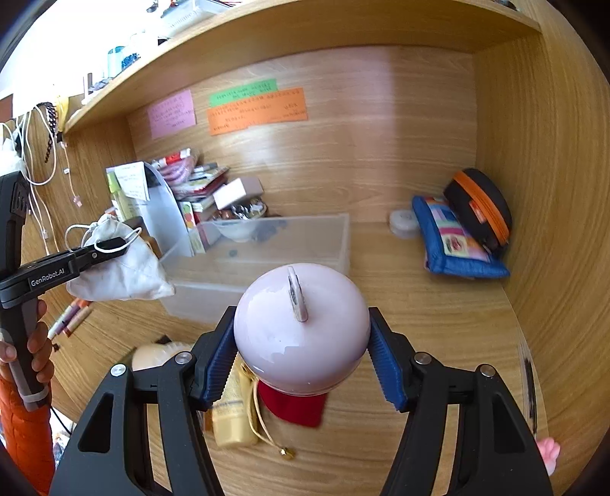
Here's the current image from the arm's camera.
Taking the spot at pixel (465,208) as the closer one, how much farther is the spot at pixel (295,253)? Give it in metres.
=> 0.112
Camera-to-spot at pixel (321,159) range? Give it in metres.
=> 0.414
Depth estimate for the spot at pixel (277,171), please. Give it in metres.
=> 0.446
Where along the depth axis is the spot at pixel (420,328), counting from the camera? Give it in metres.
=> 0.238
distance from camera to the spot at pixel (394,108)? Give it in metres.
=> 0.326
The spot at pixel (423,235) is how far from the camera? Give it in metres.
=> 0.315
